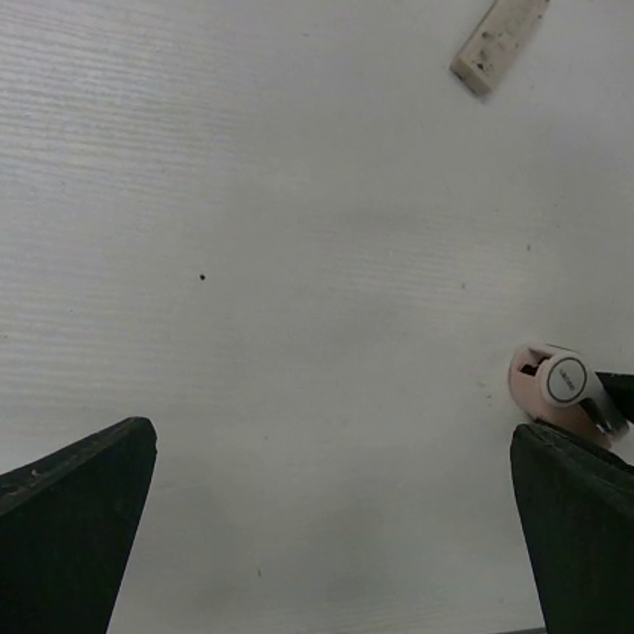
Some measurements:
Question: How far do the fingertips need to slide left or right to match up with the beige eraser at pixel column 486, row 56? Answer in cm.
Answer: 6.3 centimeters to the right.

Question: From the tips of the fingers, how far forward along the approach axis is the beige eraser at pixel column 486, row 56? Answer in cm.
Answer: ~18.1 centimeters.

